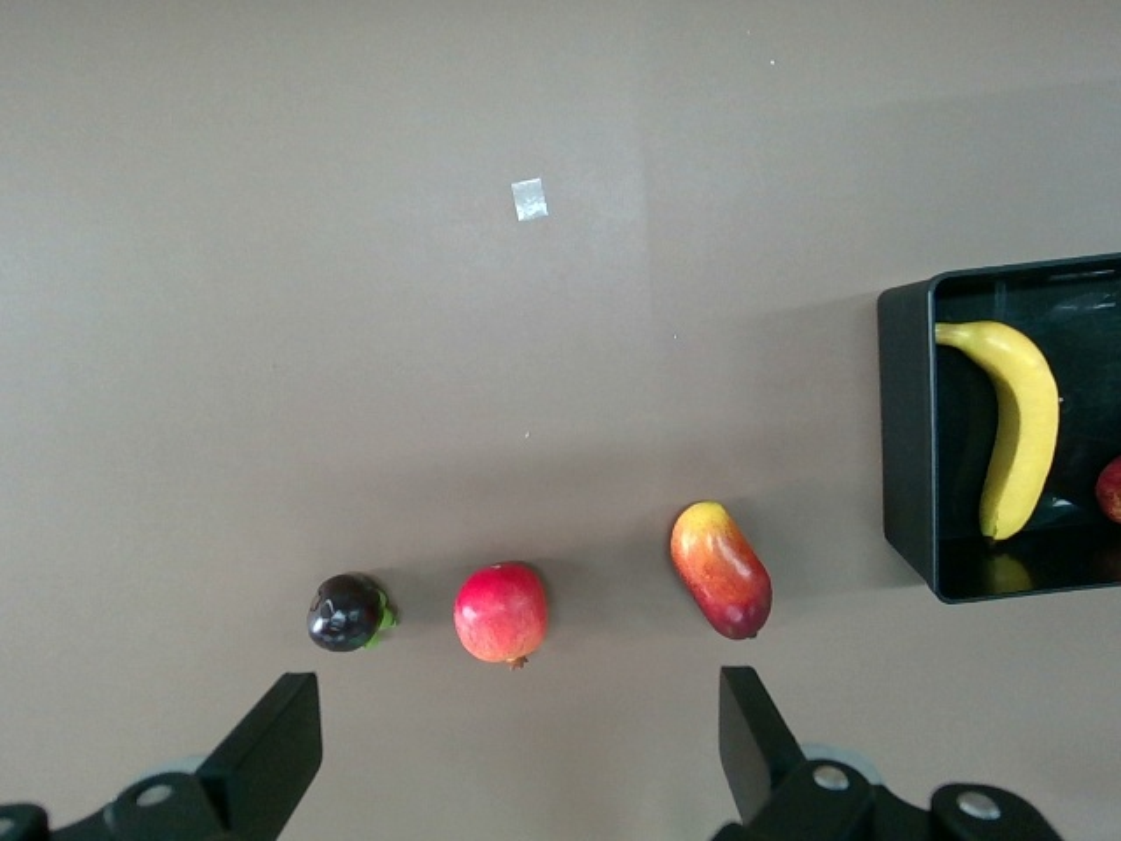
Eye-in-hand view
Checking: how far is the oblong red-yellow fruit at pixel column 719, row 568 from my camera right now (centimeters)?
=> I'd say 54.4 centimeters.
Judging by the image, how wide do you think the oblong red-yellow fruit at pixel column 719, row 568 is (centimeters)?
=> Around 6.4 centimeters across.
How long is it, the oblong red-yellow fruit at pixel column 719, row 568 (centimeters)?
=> It's 11.4 centimeters long.
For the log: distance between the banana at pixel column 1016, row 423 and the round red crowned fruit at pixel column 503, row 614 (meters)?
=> They're about 0.440 meters apart.
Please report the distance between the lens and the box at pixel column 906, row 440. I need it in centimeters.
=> Around 52.5 centimeters.
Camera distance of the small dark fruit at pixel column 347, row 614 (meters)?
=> 0.544 meters.
